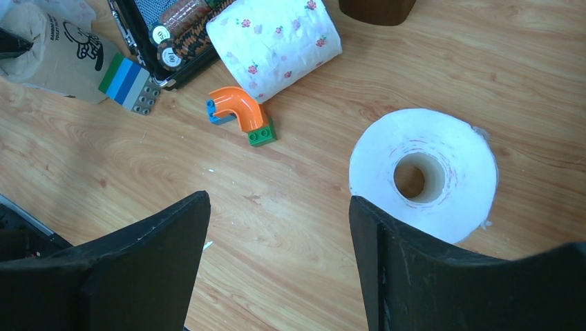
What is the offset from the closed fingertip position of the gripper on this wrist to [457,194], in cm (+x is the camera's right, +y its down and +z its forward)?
(13.1, 0.5, 7.1)

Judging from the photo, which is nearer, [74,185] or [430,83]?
[430,83]

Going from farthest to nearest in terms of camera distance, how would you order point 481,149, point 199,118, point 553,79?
point 199,118
point 553,79
point 481,149

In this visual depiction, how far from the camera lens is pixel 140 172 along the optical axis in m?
0.45

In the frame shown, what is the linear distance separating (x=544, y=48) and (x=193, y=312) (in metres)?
0.53

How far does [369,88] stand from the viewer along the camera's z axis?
0.36 metres

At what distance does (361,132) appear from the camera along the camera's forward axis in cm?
35.9

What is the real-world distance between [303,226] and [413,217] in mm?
166

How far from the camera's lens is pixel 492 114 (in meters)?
0.32

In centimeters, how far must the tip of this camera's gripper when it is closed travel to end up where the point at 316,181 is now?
22.4

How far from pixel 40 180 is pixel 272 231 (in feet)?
1.44

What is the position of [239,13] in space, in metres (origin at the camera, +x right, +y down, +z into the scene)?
(-0.052, -0.154, 0.301)

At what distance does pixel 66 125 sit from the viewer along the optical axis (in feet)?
1.66

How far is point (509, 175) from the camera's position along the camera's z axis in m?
0.31

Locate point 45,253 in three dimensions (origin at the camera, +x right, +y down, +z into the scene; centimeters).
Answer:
(-39.9, 14.7, 48.0)

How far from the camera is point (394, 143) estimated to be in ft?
0.78

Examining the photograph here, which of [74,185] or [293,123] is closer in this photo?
[293,123]

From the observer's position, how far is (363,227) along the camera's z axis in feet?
0.39

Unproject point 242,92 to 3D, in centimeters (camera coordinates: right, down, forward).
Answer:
(-5.9, -8.8, 36.7)

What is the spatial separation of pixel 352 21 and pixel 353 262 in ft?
0.98

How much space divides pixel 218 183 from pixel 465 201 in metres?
0.30

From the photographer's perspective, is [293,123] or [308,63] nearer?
[308,63]

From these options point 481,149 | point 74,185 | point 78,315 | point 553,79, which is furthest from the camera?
point 74,185

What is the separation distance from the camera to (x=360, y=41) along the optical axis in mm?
370

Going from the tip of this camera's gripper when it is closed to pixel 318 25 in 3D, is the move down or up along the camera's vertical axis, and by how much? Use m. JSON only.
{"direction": "up", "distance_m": 0.156}

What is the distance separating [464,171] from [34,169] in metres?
0.66

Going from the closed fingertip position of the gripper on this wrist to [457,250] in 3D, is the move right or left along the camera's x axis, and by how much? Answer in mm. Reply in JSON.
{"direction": "right", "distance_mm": 49}
